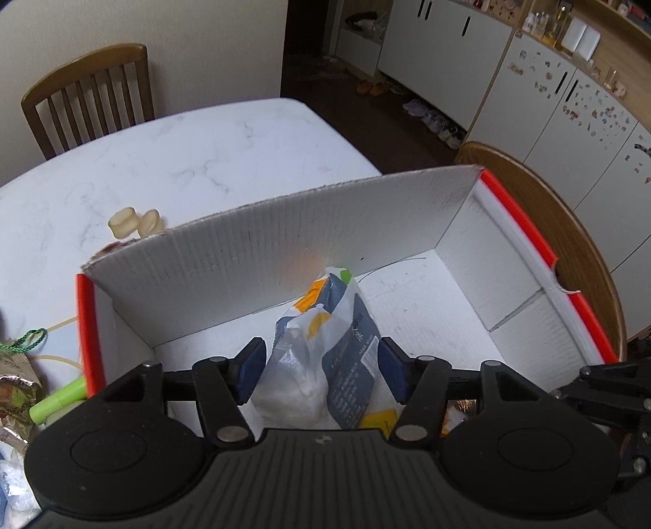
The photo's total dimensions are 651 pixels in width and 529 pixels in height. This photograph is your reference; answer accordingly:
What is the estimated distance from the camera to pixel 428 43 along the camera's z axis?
1548mm

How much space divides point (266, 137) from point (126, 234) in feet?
0.698

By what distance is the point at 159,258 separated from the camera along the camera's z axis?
141 mm

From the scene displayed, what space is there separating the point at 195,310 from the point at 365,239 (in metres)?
0.131

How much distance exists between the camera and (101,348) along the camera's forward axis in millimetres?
109

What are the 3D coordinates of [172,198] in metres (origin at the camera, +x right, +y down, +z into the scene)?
(-0.159, -0.076, 0.289)

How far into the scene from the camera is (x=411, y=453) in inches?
2.12

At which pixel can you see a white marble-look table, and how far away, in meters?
[195, 163], 0.323 meters

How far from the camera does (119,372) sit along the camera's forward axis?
0.119 meters

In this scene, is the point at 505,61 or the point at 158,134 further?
the point at 505,61

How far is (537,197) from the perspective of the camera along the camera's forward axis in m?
0.380

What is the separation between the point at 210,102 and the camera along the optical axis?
0.999m

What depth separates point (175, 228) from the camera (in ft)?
0.443

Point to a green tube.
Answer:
(59, 401)

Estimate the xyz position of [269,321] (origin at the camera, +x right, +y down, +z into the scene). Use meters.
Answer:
(-0.042, 0.039, 0.232)

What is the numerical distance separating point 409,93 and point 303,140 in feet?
7.347

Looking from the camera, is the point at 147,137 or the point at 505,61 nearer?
the point at 147,137

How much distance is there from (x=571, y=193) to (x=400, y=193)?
165.3 centimetres

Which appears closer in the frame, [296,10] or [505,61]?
[505,61]
